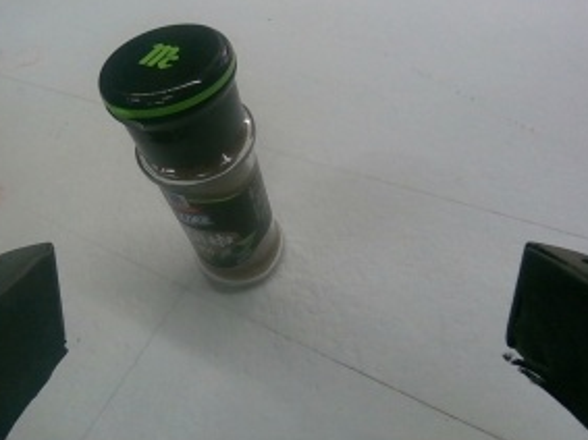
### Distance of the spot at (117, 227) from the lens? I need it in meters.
0.234m

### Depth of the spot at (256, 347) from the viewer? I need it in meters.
0.187m

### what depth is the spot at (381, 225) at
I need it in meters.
0.216m

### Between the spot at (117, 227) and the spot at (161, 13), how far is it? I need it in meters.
0.213m

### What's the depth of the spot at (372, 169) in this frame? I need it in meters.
0.236m

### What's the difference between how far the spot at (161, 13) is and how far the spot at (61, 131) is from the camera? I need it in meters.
0.070m

